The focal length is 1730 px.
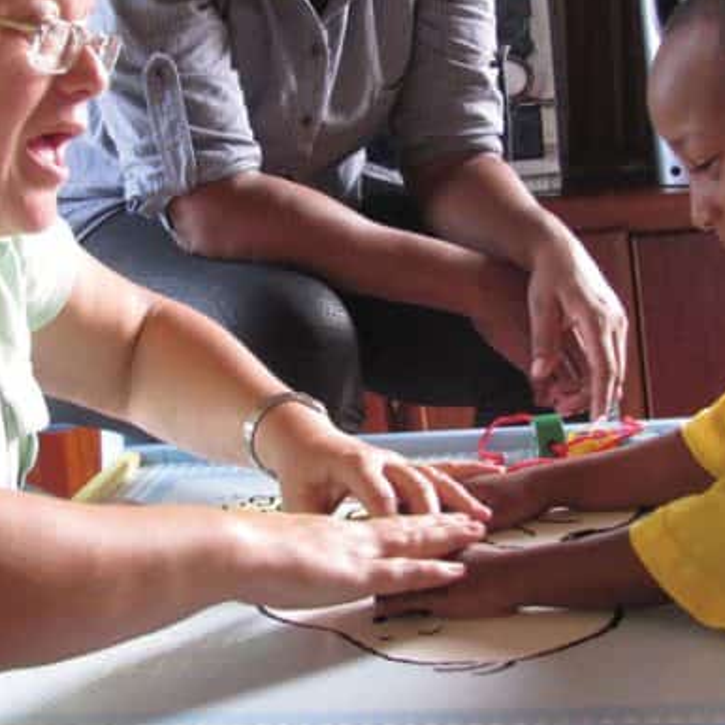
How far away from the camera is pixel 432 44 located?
6.53ft

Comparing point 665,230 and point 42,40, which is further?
point 665,230

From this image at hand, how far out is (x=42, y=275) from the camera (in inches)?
50.4

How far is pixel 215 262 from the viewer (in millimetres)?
1769

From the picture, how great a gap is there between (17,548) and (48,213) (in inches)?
11.5

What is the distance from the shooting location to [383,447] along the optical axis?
4.66ft

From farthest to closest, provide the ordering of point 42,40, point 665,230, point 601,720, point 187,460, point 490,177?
point 665,230 → point 490,177 → point 187,460 → point 42,40 → point 601,720

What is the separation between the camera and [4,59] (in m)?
1.01

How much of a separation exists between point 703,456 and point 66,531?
1.67 ft

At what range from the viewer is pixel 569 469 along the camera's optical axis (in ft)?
3.97

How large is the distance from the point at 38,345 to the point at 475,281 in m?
0.57

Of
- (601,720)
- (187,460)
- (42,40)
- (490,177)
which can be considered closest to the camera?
(601,720)

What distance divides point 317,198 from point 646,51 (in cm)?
114

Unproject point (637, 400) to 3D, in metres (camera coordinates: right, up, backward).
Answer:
(0.41, -0.06, -2.60)

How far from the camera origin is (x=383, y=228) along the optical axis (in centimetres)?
180

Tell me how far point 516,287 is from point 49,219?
2.65 ft

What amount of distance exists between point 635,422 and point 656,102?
0.31 m

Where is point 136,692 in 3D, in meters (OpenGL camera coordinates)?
(-0.12, -0.18, -0.94)

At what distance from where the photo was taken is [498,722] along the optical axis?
850 millimetres

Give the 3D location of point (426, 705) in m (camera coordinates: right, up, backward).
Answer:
(0.03, -0.17, -0.88)

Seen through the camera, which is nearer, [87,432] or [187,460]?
[187,460]

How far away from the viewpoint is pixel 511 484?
46.8 inches

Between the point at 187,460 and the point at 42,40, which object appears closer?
the point at 42,40
